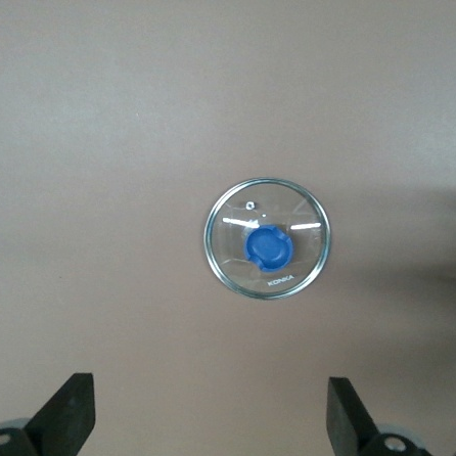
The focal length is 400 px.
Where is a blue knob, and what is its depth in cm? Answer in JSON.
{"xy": [268, 245], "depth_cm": 50.5}
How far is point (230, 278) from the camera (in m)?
0.570
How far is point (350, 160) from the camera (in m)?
0.529
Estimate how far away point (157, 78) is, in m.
0.514
